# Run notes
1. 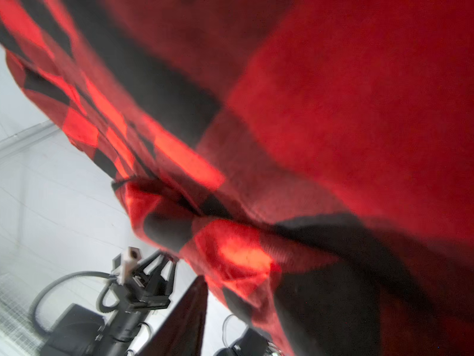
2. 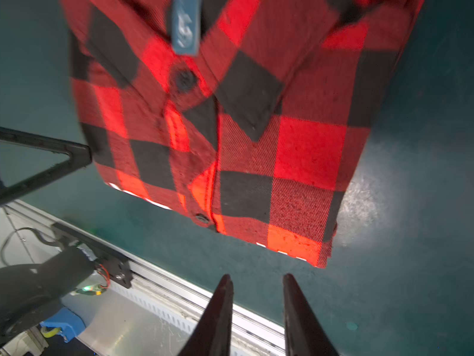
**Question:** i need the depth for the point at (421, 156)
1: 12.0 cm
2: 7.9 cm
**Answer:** 1

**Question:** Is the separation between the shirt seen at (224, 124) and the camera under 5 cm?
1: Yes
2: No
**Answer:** 2

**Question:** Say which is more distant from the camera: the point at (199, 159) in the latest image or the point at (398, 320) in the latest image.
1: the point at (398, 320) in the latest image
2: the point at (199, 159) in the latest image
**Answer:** 1

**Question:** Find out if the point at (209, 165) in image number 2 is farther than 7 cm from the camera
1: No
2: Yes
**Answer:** 2

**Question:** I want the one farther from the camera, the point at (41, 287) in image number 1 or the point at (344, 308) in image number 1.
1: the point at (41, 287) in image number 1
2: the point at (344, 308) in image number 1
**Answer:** 1

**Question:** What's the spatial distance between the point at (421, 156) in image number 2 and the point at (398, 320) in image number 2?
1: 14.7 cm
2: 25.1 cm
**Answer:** 1

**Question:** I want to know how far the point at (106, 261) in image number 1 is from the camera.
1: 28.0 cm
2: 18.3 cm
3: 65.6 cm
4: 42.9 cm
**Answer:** 3

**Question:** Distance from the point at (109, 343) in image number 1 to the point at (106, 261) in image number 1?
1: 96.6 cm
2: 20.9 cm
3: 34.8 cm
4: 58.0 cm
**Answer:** 3

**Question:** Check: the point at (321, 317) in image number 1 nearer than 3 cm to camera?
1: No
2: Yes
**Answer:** 1

